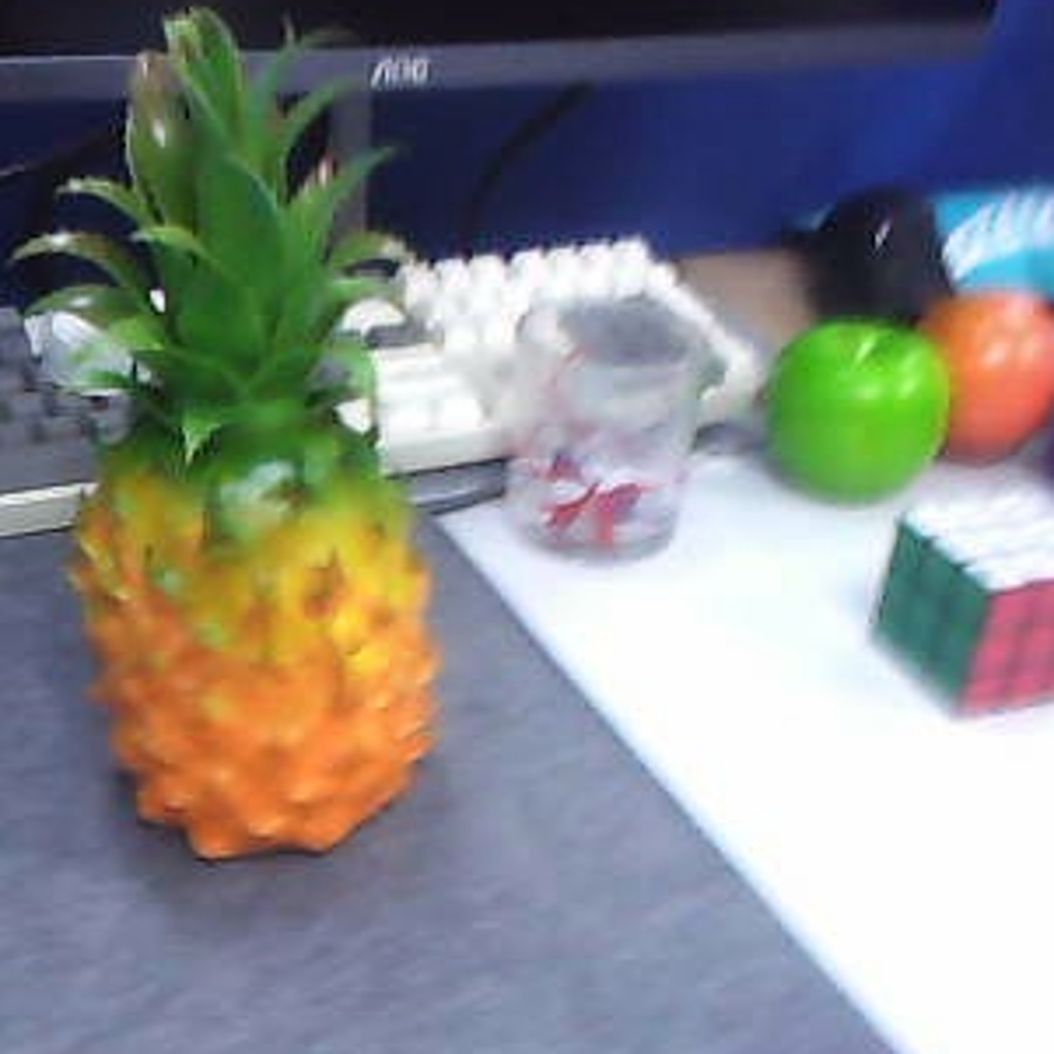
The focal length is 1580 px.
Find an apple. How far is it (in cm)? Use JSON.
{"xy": [859, 390], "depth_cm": 68.1}
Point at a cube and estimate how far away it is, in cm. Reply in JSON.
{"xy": [999, 586], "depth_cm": 54.6}
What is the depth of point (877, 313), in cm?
78.1
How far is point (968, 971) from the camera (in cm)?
45.9
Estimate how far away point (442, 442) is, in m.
0.67
